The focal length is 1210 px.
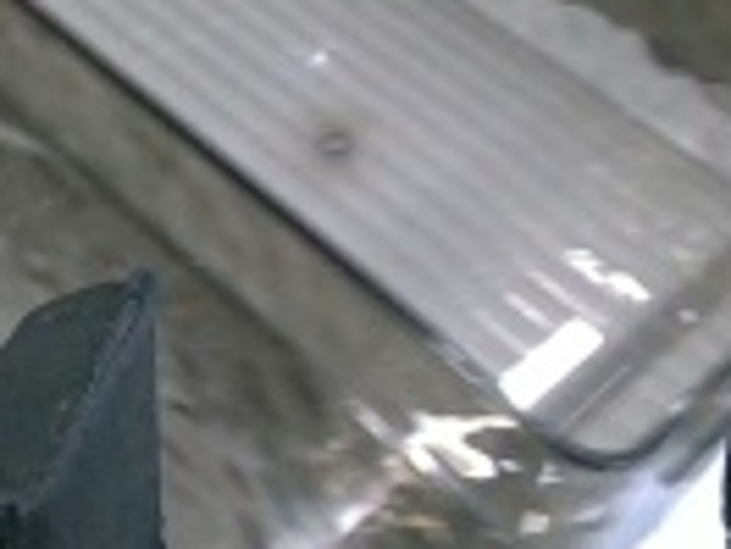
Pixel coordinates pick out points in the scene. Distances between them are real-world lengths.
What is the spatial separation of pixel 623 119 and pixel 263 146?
0.103 meters

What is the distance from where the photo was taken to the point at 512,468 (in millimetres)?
195

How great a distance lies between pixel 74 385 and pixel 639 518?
0.181m

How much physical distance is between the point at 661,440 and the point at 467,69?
187 mm

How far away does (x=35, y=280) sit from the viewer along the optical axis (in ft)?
0.888

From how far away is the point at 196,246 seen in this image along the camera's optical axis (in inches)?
8.08

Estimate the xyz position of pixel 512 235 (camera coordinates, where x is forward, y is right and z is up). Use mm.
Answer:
(312, 38, 10)

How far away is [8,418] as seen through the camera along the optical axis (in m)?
0.080

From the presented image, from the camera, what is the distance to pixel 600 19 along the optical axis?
34.4cm

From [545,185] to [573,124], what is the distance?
0.026 metres

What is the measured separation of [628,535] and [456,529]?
77 mm

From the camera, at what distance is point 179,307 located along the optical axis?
0.705 ft

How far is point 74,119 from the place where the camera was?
0.222 meters

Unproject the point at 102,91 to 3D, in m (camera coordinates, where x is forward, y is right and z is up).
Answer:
(0.227, -0.050, 0.034)

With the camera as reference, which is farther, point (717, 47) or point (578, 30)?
point (578, 30)

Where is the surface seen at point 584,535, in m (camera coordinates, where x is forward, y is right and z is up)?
(0.207, 0.038, -0.045)

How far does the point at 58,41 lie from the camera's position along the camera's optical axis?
23.2 centimetres

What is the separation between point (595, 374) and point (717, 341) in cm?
3.4

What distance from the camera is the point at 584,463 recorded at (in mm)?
182
